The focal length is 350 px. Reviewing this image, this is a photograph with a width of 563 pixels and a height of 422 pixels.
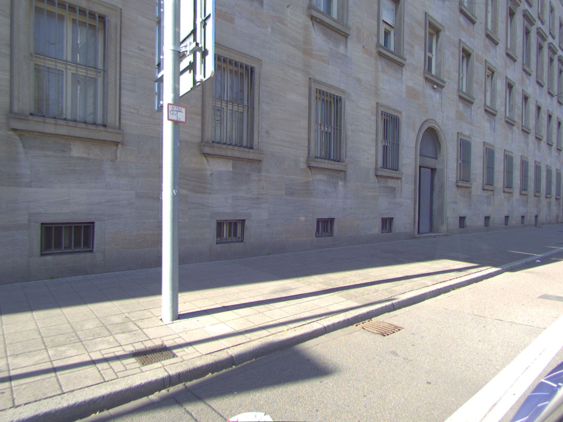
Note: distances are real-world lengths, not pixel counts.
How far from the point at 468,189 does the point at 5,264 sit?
18014 millimetres

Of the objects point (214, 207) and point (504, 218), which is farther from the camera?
point (504, 218)

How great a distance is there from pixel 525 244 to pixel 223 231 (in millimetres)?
11766

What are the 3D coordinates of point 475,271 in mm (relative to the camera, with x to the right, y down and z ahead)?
(4341, 1298, 7976)

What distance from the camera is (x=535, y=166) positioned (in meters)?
25.1

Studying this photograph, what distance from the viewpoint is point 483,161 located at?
18488mm

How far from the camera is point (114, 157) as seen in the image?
6393mm

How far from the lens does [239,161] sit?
8258 millimetres

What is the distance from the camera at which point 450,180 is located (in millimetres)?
15872

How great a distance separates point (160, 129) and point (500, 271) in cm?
841

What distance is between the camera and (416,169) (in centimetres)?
1388

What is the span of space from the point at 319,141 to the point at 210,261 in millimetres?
5009

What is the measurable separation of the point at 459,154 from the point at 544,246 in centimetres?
523

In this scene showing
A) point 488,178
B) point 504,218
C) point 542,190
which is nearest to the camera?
point 488,178

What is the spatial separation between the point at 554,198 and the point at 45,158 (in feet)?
113

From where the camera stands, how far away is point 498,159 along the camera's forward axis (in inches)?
783

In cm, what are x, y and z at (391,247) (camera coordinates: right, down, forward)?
(344, 108, 1101)

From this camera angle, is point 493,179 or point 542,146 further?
point 542,146

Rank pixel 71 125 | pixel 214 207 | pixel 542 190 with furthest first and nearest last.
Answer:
pixel 542 190, pixel 214 207, pixel 71 125

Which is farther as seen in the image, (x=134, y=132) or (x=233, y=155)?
(x=233, y=155)

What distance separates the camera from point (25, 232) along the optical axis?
5.51 metres

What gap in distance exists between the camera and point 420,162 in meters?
14.1

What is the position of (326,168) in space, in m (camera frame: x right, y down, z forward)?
(1.30, -1.21, 10.28)
